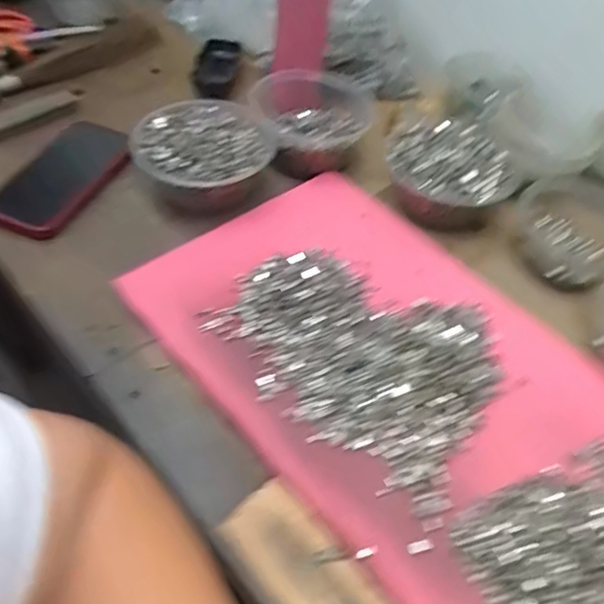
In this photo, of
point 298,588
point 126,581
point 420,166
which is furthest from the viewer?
point 420,166

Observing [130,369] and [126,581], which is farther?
[130,369]

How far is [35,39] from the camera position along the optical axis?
0.723m

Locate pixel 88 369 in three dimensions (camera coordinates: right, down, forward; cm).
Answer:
(-16.8, 5.3, 43.6)

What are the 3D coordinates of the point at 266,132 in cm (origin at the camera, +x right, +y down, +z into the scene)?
(-3.8, -18.0, 58.9)

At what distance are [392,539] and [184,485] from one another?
149 mm

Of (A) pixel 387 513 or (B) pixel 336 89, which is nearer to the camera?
(A) pixel 387 513

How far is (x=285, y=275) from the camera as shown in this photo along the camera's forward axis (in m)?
0.492

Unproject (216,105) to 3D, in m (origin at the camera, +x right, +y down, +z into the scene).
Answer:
(-0.089, -0.205, 0.579)

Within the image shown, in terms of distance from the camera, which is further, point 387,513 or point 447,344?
point 447,344

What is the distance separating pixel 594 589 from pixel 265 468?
9.03 inches

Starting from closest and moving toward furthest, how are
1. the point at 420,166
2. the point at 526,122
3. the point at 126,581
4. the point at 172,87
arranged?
the point at 126,581 < the point at 420,166 < the point at 526,122 < the point at 172,87

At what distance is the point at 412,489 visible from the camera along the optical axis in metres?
0.394

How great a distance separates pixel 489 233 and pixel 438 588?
1.188 ft

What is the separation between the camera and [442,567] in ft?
1.203

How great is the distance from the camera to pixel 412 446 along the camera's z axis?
0.413 metres

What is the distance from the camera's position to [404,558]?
1.216 ft

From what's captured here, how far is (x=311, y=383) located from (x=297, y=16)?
484 mm

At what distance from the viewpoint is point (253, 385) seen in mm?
430

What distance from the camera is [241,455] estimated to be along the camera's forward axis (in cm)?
40.6

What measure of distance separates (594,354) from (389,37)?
494 millimetres

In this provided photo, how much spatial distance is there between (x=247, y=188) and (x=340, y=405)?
0.788 feet

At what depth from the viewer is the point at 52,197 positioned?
1.881ft
